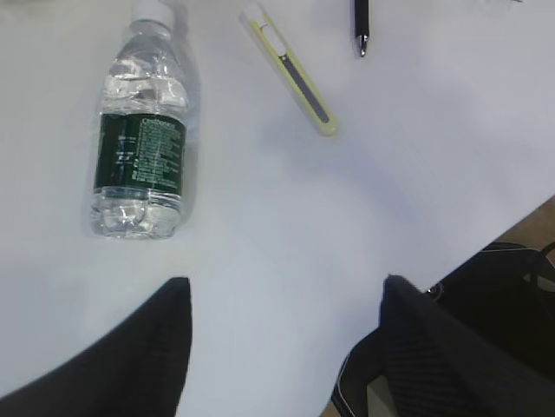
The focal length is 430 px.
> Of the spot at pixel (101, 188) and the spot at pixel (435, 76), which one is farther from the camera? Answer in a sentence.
Of the spot at pixel (435, 76) and the spot at pixel (101, 188), the one farther from the camera is the spot at pixel (435, 76).
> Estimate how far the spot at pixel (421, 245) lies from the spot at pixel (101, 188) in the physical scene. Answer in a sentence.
Taking depth into account, the spot at pixel (101, 188) and the spot at pixel (421, 245) are 23.2 cm apart.
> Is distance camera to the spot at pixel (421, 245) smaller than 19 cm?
No
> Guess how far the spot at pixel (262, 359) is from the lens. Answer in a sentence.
The distance between the lens and the spot at pixel (262, 359) is 31.3 cm.
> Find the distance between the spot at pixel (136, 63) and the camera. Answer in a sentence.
The distance from the camera to the spot at pixel (136, 63) comes out to 31.0 cm.
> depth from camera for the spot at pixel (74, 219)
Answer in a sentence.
The camera is separated from the spot at pixel (74, 219) by 33.8 cm.
